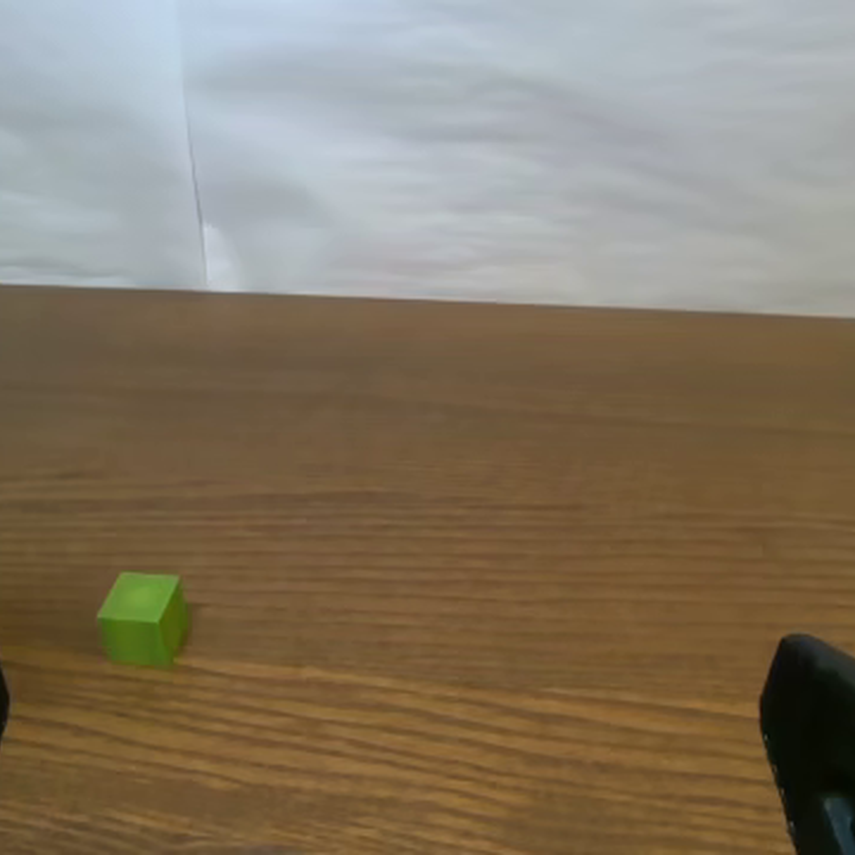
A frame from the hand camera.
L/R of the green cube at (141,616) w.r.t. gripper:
Left
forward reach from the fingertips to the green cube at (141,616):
16 cm
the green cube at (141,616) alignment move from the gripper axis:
Left 10 cm and down 13 cm
